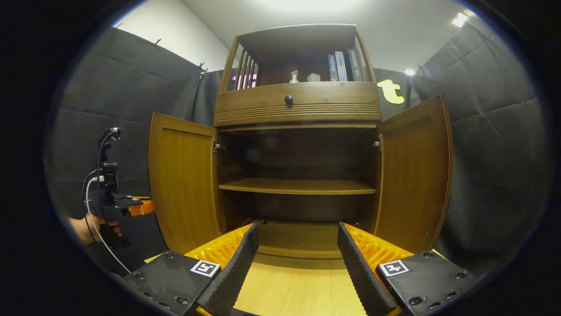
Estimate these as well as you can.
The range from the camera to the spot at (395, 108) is ninety-seven centimetres.
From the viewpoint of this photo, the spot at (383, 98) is one hundred one centimetres away.
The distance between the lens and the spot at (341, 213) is eighty-four centimetres.
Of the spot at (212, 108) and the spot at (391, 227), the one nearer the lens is the spot at (391, 227).
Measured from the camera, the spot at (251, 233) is fourteen centimetres away.
